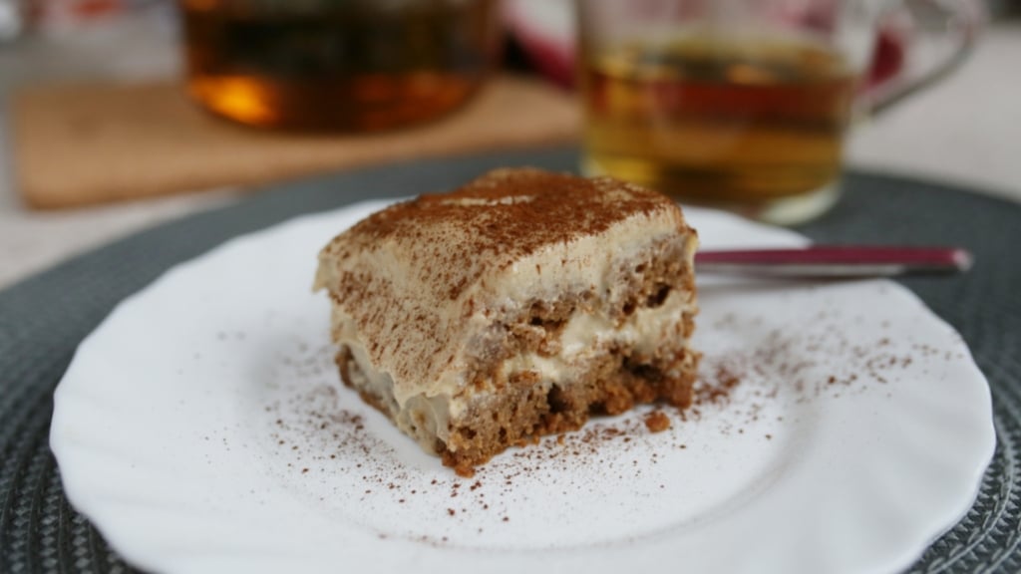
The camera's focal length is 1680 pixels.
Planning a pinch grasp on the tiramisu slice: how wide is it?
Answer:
approximately 7.3 cm
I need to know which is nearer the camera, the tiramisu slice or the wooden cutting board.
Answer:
the tiramisu slice
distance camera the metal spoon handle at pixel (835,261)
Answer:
approximately 38.3 cm
